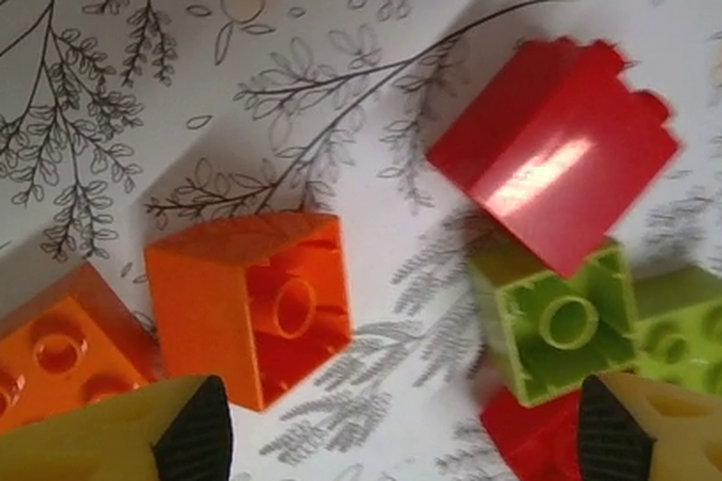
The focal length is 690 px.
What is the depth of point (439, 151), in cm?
16.0
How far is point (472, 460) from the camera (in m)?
0.186
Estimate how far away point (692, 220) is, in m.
0.187
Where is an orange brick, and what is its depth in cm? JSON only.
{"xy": [71, 348], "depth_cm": 13.7}
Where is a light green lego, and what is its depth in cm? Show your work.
Position in the image: (556, 331)
Edge pixels: (485, 331), (632, 297)
Span in the image = √((632 − 485)² + (331 − 297)²) = 151 px
Physical span ≈ 3.5 cm
Distance = focal length × physical span ÷ span in the image = 690 × 3.5 ÷ 151 = 16.0 cm
